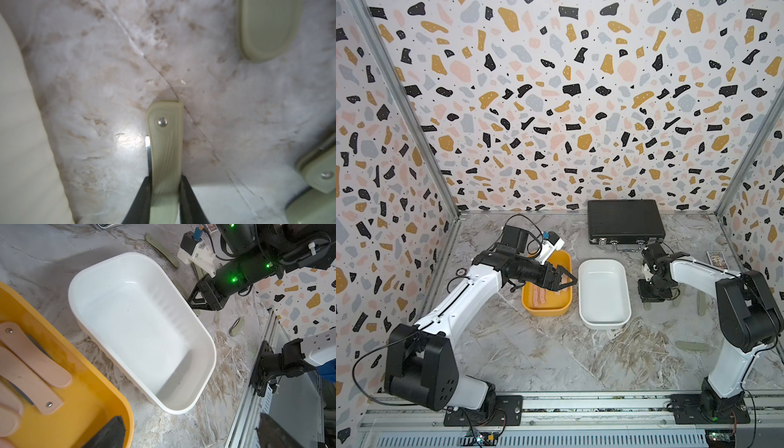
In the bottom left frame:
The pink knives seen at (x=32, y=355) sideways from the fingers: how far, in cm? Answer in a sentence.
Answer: Lining my fingers up with the pink knives seen at (x=32, y=355) takes a sideways move of 19.5 centimetres left.
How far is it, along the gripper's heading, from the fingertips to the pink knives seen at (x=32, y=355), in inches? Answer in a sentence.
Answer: To be level with the pink knives seen at (x=32, y=355), the gripper must still advance 3.8 inches.
